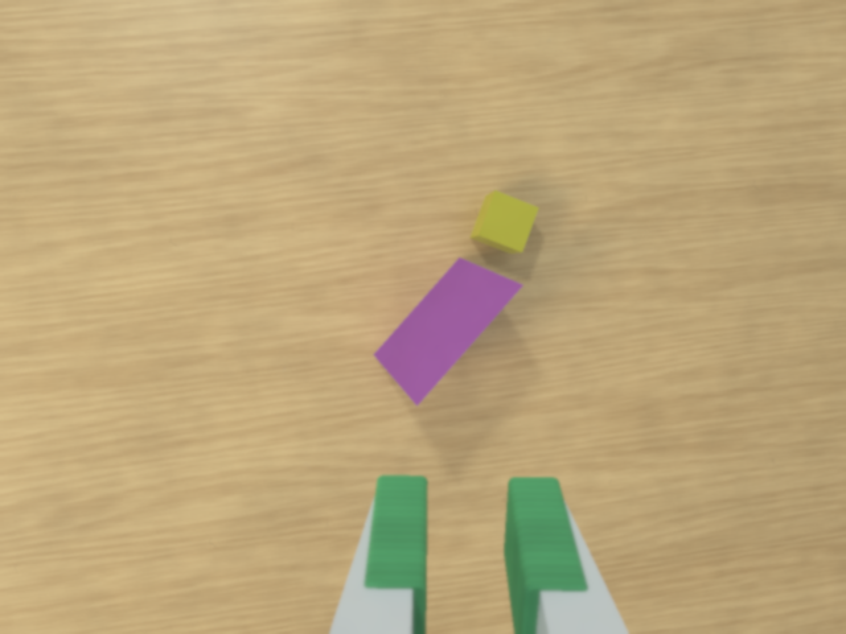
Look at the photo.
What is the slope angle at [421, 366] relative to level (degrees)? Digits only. 74
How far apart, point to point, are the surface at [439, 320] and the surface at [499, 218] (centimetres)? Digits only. 7.0
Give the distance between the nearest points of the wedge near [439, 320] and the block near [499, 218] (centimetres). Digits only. 1.4
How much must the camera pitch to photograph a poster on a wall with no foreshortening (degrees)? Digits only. 83
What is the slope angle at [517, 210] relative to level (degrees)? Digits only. 0
